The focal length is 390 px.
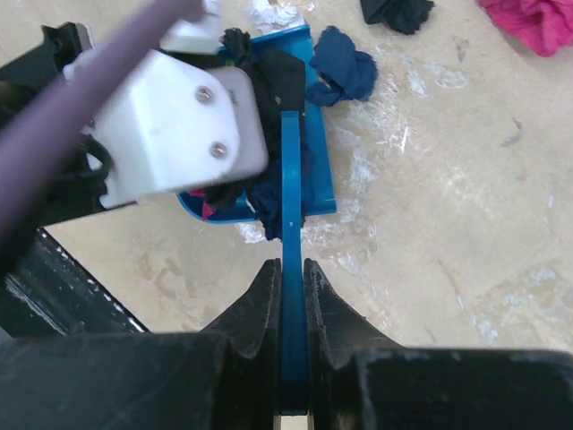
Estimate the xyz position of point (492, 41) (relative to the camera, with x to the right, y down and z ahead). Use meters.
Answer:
(0.139, -0.116, 0.256)

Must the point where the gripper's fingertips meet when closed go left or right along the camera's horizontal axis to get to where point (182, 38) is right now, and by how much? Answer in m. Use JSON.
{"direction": "left", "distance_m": 0.036}

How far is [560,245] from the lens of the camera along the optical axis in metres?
0.278

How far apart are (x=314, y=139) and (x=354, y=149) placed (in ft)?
0.122

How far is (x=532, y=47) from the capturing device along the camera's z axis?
23.6 cm

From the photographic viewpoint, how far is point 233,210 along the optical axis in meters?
0.292

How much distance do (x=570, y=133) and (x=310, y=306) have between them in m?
0.261

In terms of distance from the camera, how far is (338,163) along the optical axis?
11.57 inches

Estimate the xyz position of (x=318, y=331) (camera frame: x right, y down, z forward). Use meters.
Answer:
(0.007, 0.025, 0.083)

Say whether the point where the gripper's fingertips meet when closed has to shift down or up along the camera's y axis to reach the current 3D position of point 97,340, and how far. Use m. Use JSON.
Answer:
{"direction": "up", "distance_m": 0.017}

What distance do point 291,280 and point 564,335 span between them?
289 mm

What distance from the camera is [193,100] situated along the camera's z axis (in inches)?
5.44

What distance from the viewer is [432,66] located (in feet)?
0.875

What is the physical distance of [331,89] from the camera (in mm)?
261

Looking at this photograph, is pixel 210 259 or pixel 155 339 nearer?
pixel 155 339

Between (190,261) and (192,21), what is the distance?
0.242 meters

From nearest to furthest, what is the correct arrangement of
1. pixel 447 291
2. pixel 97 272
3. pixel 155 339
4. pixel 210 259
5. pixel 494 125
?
pixel 155 339 < pixel 494 125 < pixel 447 291 < pixel 210 259 < pixel 97 272

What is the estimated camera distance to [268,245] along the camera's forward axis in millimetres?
319

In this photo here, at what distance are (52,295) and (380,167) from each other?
31.7 cm

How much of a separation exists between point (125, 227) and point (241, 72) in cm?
23.3

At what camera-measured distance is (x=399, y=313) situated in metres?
0.313

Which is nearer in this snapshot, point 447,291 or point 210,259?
point 447,291

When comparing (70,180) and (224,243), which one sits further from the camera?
(224,243)

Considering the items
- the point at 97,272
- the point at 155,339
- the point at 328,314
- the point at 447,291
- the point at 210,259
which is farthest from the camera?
the point at 97,272

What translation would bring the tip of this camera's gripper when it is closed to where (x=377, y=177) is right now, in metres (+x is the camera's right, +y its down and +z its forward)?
(0.066, -0.056, 0.143)

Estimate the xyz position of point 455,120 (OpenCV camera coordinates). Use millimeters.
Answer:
(120, -67, 272)

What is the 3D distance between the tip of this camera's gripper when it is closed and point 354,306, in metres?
0.185
